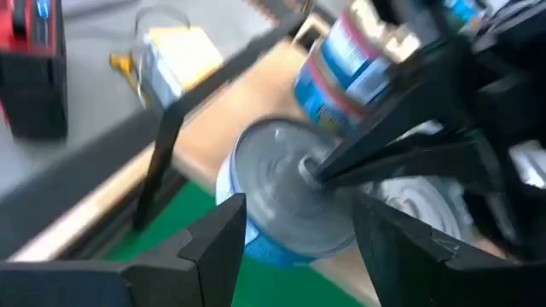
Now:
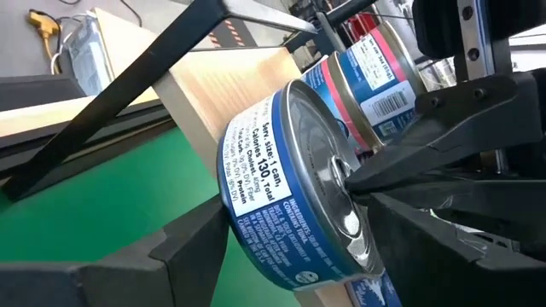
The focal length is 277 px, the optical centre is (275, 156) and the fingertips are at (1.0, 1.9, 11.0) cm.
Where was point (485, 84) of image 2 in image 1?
[409, 65]
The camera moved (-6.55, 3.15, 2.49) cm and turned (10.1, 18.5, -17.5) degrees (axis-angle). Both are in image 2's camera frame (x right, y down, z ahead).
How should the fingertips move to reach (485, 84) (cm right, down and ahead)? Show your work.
In image 1: (409, 65)
Lens distortion: small
With the camera's turn undone = (409, 65) rotated by (-10.1, -18.5, 17.5) degrees = (320, 148)
Shift in x = 320 - 485 = -165 px
Pixels from centre = 320 - 275 = 45 px
Depth = (focal length × move right - pixels from centre × move ahead) / shift = (277 × (-6.55) - 45 × 2.49) / (-165) = (-1814.35 - 112.05) / (-165) = -1926.4 / (-165) = 11.7 cm
Right of the camera = (x - centre x) × depth / focal length = (485 - 275) × 11.7 / 277 = 8.9 cm
Down from the camera = (y - centre y) × depth / focal length = (84 - 156) × 11.7 / 277 = -3.0 cm
Offset = (right, down, depth) - fingertips = (8.9, -3.0, 11.7) - (1.0, 1.9, 11.0) = (7.9, -4.9, 0.7) cm
Between the fingers? no
